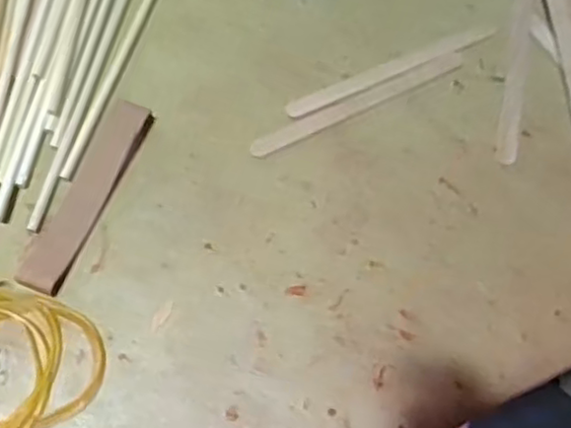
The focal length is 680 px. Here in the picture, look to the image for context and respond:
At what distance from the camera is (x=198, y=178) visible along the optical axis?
0.332 m

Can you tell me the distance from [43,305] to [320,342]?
0.410 ft

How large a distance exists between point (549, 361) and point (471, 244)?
0.061 metres

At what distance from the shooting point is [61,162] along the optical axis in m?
0.329

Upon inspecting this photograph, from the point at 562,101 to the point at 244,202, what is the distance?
17.0 centimetres

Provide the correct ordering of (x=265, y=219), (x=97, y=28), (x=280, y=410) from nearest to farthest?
1. (x=280, y=410)
2. (x=265, y=219)
3. (x=97, y=28)

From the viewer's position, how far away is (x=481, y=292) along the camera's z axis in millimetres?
315

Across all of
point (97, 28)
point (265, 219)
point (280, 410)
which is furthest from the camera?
point (97, 28)

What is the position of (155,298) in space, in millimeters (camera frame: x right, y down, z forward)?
(-59, 38, 308)

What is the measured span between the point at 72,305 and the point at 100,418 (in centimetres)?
5.2

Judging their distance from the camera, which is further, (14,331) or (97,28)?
(97,28)

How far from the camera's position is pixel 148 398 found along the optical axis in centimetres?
29.0

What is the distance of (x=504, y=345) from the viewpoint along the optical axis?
304 mm

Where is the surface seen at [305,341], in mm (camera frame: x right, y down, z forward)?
(9, 57, 303)

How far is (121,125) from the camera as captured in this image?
1.114ft

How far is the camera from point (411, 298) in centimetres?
31.2

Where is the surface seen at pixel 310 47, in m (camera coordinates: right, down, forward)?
(0.013, -0.089, 0.364)

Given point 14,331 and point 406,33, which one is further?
point 406,33

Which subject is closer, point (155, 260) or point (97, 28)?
point (155, 260)

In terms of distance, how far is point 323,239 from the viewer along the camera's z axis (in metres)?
0.322

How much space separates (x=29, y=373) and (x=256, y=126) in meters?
0.158

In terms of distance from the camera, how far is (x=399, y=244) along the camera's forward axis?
1.054 ft

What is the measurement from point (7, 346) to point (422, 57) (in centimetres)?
25.1
